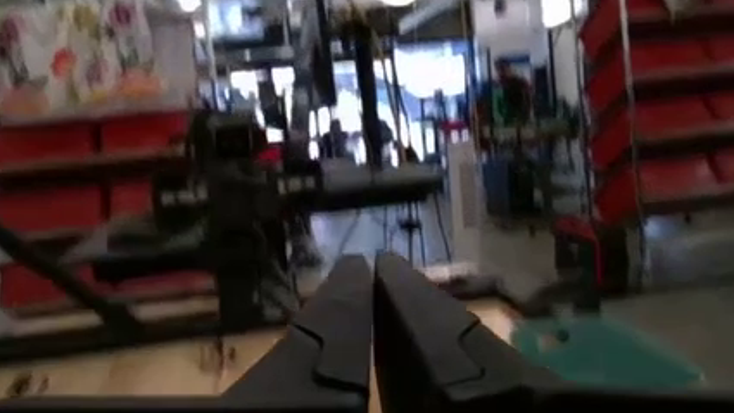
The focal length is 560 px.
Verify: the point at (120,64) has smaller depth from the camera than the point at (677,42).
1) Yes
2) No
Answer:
1
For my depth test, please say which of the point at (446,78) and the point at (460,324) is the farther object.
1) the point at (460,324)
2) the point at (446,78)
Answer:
2
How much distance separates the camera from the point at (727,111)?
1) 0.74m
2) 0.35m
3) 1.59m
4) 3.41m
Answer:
4
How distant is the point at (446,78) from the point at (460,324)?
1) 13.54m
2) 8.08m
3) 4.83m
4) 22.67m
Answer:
3
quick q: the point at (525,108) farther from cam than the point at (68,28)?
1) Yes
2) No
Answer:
1
